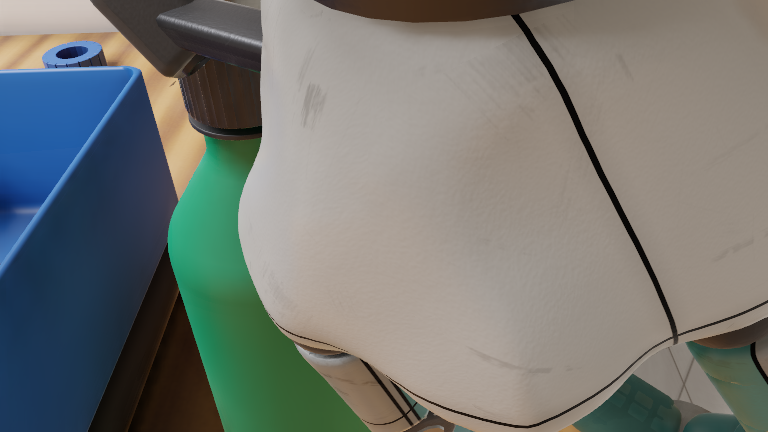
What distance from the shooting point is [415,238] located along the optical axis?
0.075m

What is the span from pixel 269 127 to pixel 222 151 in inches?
3.80

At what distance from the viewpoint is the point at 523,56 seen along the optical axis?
0.216 ft

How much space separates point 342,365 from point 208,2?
0.270 feet

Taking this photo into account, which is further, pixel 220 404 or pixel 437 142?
pixel 220 404

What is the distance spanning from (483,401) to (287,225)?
33mm

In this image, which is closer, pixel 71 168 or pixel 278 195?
pixel 278 195

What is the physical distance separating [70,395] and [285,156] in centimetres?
21.5

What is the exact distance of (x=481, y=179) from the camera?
0.072 metres

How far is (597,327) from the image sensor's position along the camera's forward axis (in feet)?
0.264

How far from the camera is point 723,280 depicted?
8.4 centimetres

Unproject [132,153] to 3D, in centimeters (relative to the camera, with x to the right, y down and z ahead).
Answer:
(-11.9, -3.0, 31.5)

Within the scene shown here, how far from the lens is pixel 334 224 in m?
0.079

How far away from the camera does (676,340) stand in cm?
9.0

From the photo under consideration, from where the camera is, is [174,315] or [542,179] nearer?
[542,179]

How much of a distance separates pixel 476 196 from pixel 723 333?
0.175 feet

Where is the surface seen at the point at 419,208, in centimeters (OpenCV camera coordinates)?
(0.4, -0.1, 7.4)

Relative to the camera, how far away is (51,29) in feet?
2.301

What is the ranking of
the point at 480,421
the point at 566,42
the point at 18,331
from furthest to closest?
1. the point at 18,331
2. the point at 480,421
3. the point at 566,42

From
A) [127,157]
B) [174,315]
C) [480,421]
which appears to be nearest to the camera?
[480,421]

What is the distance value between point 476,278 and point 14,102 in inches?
13.47

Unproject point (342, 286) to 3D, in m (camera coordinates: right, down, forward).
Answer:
(-0.005, 0.009, 0.083)

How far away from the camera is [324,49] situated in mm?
74
